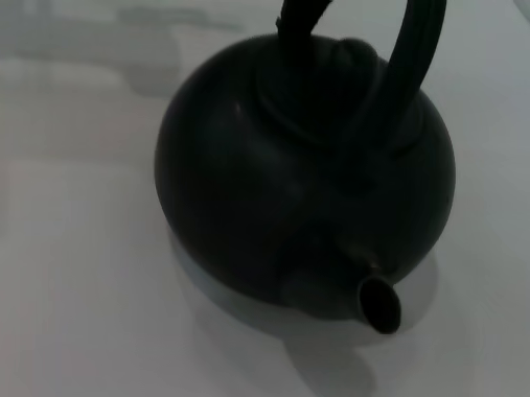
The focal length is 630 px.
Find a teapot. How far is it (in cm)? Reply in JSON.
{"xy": [306, 172], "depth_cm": 23.7}
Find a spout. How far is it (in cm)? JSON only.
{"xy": [378, 303], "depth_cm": 20.0}
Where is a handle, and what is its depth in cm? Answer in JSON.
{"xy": [414, 51], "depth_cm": 20.8}
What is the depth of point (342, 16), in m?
0.480
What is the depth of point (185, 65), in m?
0.404
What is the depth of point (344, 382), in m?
0.281
